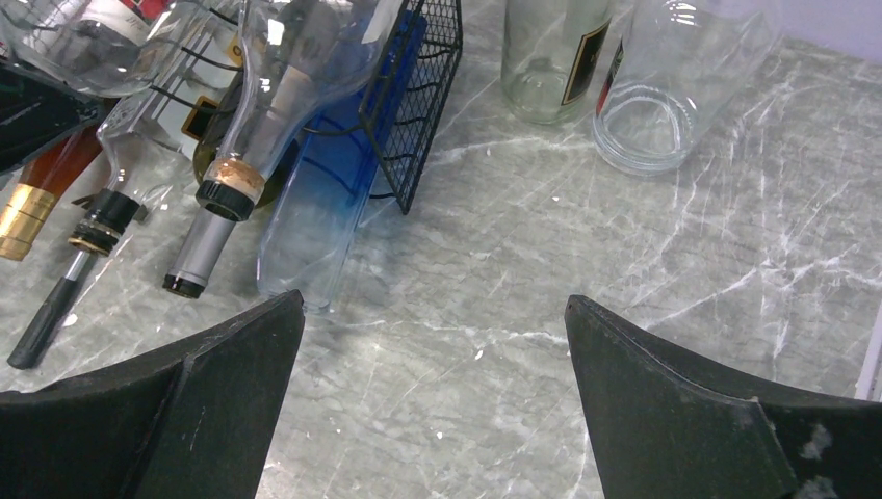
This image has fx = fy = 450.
Are both of these false from the camera's view: 'the black handle is right of the gripper' and 'the gripper is left of the black handle'?
a. no
b. yes

b.

Compared with the spot now at the image centre, does the black handle slip out of the picture earlier or later when the camera turns left?
a. earlier
b. later

b.

Should the photographer's focus distance for the black handle be set nearer or farther compared with that for the black cap @ (225,202)?
a. nearer
b. farther

b.

Should the gripper head right in the camera's view if it wants to get sideways closer to the black cap @ (225,202)?
a. no
b. yes

a.

Would the black handle need a longer hook than the black cap @ (225,202) to pull it in to the camera?
a. yes
b. no

a.

